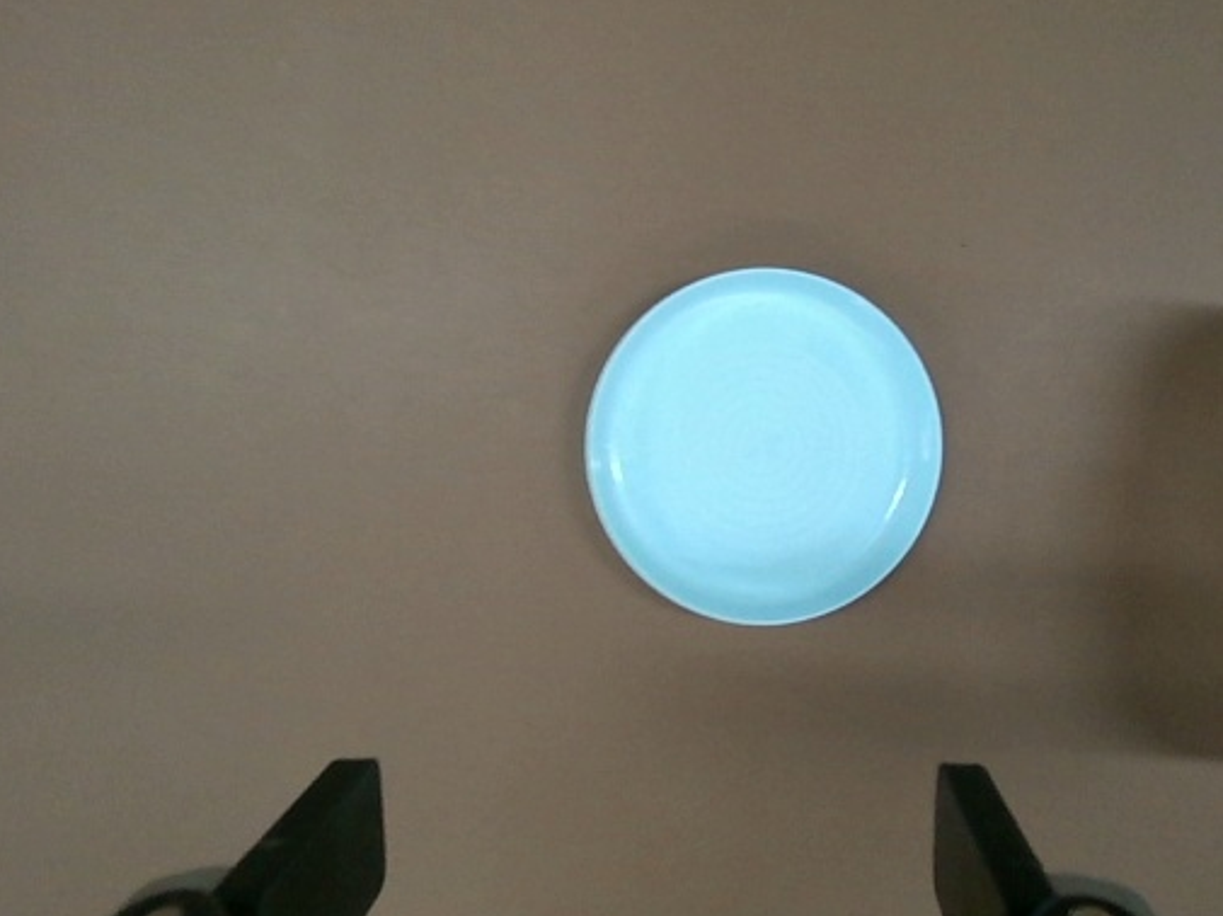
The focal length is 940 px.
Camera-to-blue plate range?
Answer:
around 0.503m
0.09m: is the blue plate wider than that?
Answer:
yes
